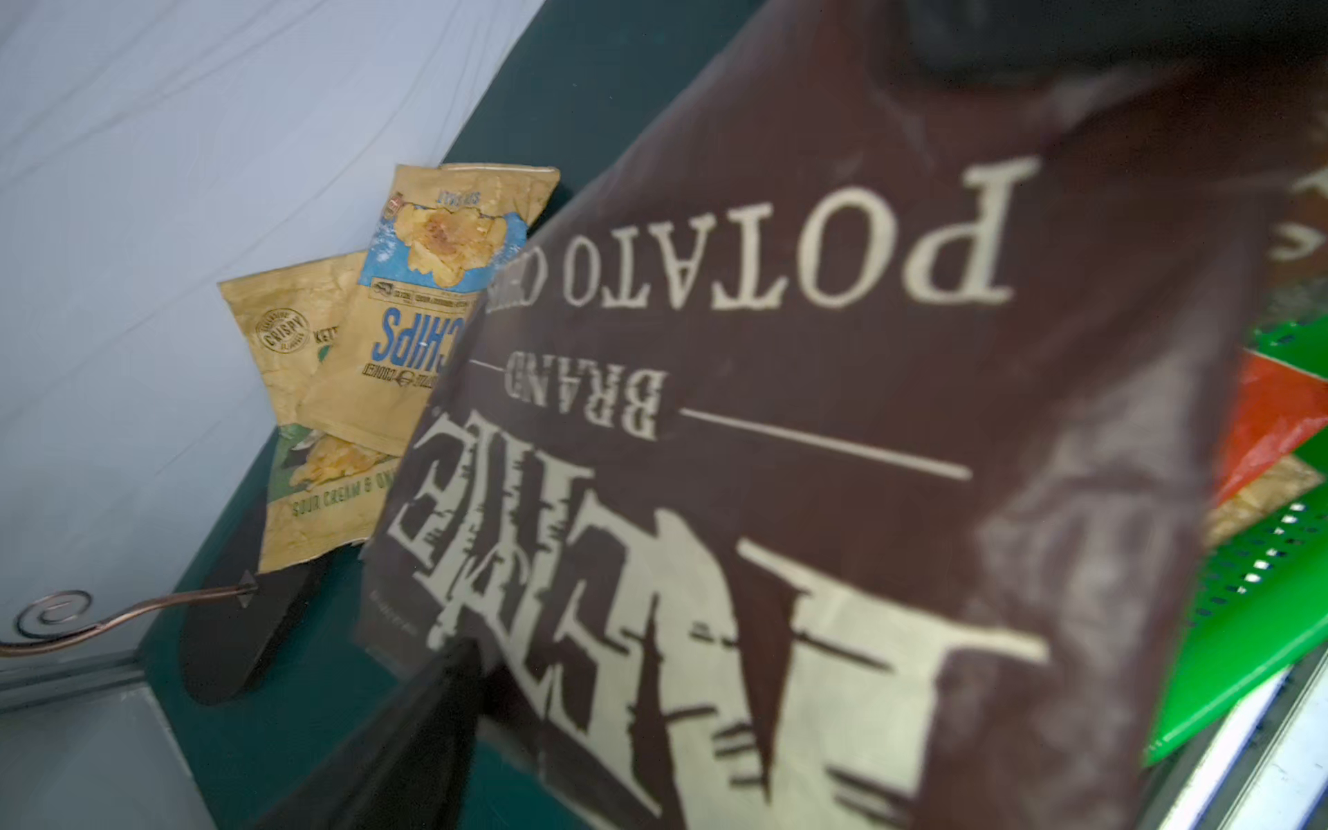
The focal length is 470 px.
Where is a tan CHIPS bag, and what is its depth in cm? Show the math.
Position in the image: (458, 214)
Edges: (364, 446), (481, 165)
Apparent span = √((481 − 364)² + (446 − 165)²) = 304 px
Actual span ≈ 26.7 cm
Distance from the camera = focal length × actual span ÷ apparent span = 470 × 26.7 ÷ 304 = 41.3 cm
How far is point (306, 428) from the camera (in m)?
0.45
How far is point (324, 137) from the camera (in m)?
0.43
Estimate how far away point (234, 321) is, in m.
0.43
